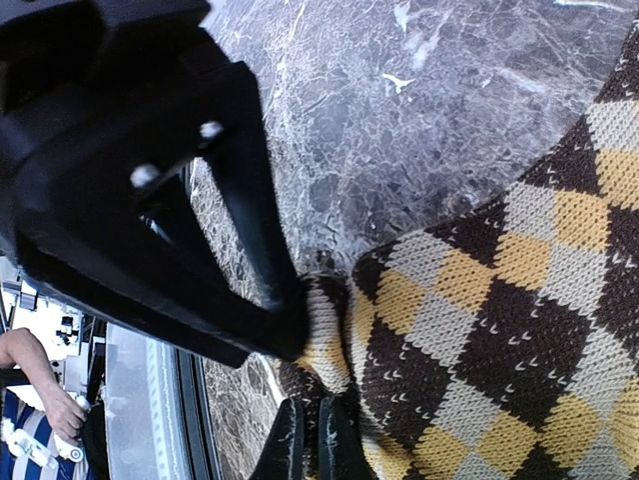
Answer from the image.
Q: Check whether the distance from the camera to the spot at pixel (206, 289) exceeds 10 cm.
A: No.
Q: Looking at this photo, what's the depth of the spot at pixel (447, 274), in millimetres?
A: About 71 mm.
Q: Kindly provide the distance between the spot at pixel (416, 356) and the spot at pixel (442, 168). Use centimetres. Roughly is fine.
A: They're about 5 cm apart.
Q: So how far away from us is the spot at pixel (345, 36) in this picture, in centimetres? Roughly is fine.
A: The camera is 14 cm from the spot at pixel (345, 36).
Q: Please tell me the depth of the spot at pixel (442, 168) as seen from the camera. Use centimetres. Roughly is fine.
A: About 9 cm from the camera.
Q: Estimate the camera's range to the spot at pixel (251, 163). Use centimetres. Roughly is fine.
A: That's 9 cm.
